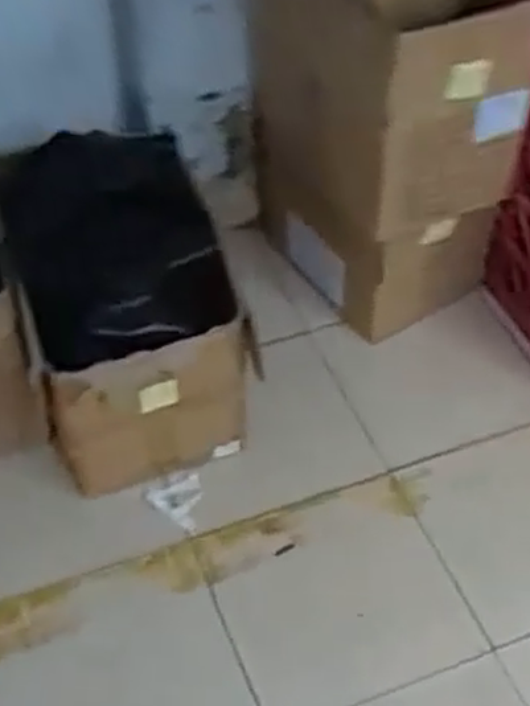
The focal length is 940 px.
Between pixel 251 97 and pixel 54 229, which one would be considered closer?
pixel 54 229

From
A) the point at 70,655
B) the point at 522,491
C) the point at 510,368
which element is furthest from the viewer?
the point at 510,368

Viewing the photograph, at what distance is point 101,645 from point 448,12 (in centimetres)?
113.7

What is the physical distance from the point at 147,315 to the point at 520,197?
2.486 feet

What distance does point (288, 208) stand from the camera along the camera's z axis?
6.803ft

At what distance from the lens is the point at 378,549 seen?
163.5cm

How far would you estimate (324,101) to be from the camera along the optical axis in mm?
1806

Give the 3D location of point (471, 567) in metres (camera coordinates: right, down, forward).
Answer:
(0.362, 0.377, 1.606)

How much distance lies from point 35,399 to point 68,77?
59.6cm

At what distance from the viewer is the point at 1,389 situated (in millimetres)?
1640

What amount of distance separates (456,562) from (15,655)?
767 mm

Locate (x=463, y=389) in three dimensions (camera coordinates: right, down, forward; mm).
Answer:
(400, 76, 1890)

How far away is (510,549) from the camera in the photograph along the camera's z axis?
1.631 m

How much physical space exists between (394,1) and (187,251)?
55.1cm

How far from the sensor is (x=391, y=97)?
1.560m

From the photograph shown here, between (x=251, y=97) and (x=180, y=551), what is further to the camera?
(x=251, y=97)

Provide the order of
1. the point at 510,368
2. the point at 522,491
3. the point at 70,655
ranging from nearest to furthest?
the point at 70,655 → the point at 522,491 → the point at 510,368

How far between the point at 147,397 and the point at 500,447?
0.696 metres

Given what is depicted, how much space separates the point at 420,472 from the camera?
1768 millimetres

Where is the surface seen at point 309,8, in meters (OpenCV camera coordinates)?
(0.080, -0.584, 1.709)

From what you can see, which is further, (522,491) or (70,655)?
(522,491)

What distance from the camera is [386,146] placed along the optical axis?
1.620 meters

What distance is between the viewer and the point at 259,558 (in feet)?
5.255
